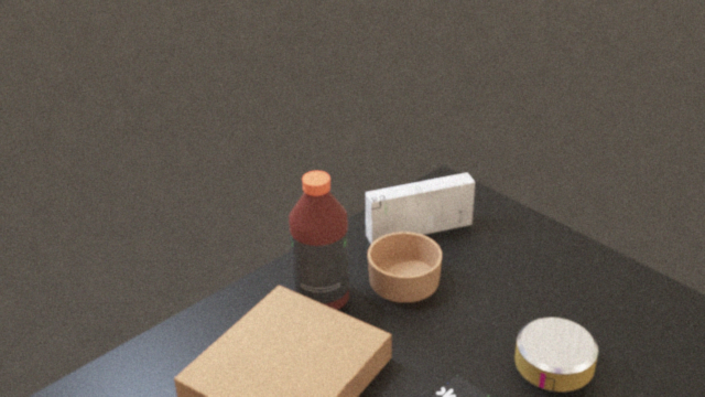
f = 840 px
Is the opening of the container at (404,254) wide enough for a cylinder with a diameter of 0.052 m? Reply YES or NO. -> YES
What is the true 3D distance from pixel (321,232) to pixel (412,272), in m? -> 0.174 m
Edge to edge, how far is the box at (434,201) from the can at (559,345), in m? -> 0.227 m
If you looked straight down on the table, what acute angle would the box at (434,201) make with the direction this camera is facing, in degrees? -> 73 deg
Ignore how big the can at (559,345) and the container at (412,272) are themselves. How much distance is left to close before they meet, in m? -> 0.130 m
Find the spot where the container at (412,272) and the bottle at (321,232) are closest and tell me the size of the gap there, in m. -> 0.027 m
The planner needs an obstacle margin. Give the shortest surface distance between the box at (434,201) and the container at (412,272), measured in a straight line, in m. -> 0.034 m
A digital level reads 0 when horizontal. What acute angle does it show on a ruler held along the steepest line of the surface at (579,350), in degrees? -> 0 deg
